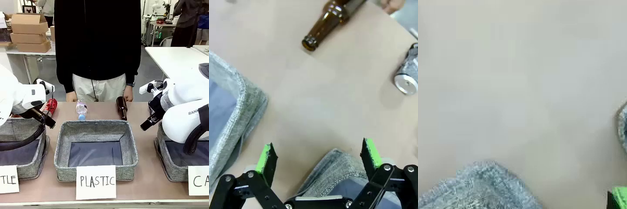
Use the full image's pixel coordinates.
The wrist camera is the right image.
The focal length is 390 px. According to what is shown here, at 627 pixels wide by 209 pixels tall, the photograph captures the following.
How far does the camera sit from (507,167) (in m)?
0.251

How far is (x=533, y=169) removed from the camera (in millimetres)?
252

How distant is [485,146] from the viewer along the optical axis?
9.90 inches

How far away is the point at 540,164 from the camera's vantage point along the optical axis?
25.3 cm

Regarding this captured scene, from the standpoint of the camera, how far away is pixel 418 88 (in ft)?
0.829

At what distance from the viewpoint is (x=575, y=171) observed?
25.4 centimetres

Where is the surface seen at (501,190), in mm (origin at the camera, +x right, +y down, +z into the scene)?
(-12, 53, 235)

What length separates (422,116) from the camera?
0.821 feet

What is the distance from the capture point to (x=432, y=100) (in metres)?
0.253

